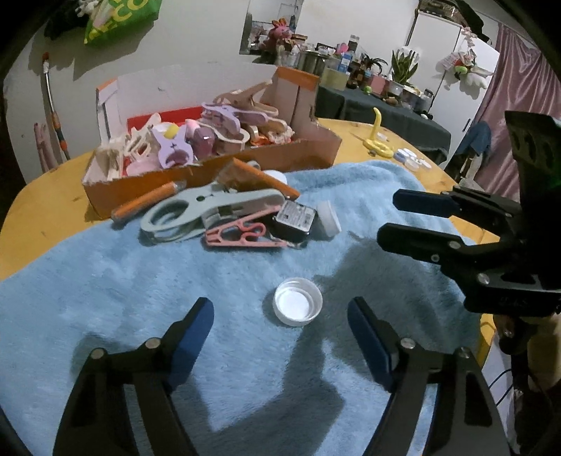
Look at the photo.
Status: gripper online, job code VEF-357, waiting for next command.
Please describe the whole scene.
A table is partly covered with a blue cloth, and an open box full of small odds and ends sits at the back of it. Several loose items lie on the cloth in front of the box, with black robot grippers reaching in from the bottom and the right. Behind the table is a cluttered room with a plant, assorted containers and a pink curtain.
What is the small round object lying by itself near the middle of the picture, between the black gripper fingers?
A round white disc, like a button or cap
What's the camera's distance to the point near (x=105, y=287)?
0.12 metres
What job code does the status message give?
VEF-357
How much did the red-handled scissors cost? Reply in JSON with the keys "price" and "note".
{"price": null, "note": "The photo doesn't show what the scissors cost, so I can't tell."}
